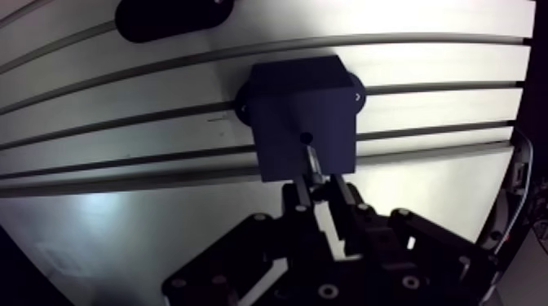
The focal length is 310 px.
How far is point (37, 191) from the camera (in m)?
0.361
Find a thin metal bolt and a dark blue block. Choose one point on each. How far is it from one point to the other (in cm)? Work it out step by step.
Thin metal bolt: pixel (311, 160), depth ≈ 19.6 cm
Dark blue block: pixel (281, 106), depth ≈ 20.9 cm
Difference across the image ≈ 4.1 cm
Depth difference = 20.9 − 19.6 = 1.3 cm
Straight-line distance = √(difference across the image² + depth difference²) = √(4.1² + 1.3²) = 4.3 cm
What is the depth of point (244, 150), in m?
0.320
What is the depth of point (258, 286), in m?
0.431
